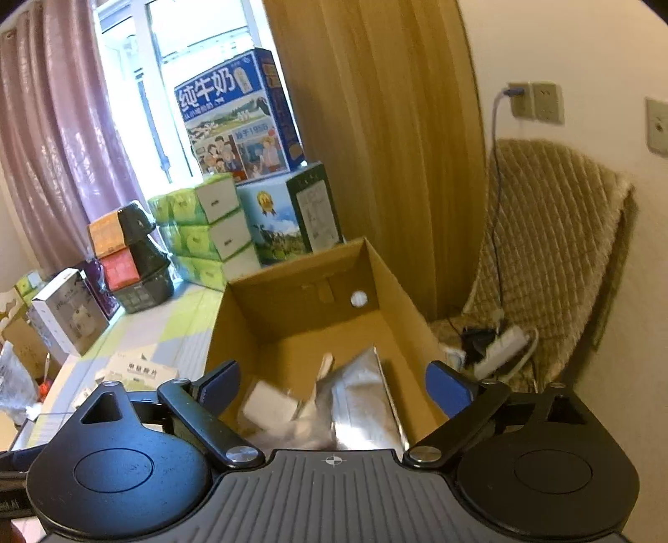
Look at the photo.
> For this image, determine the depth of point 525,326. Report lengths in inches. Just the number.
26.1
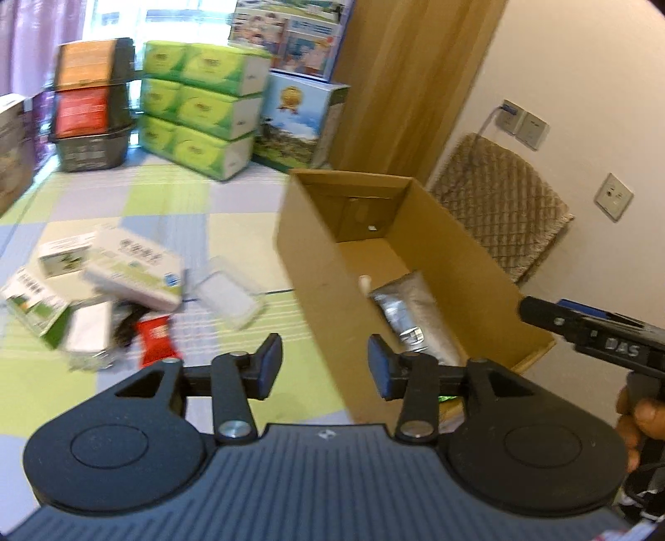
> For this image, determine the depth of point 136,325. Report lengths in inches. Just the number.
11.5
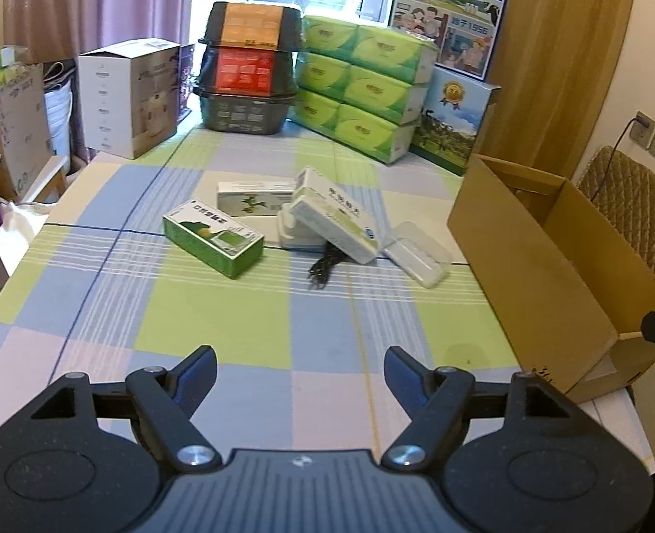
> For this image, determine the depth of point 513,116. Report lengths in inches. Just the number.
31.8
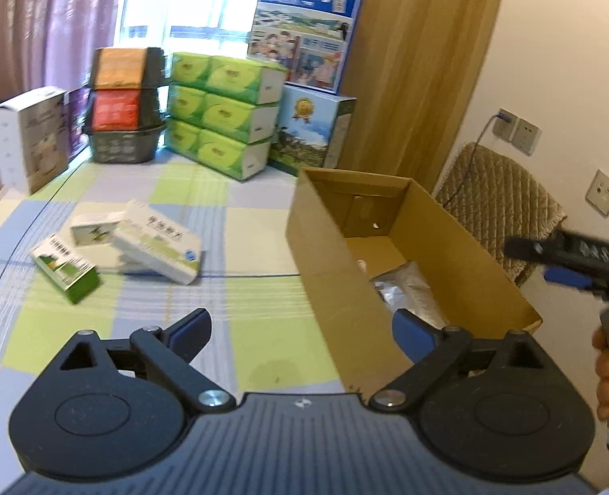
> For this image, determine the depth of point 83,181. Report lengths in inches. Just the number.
19.3
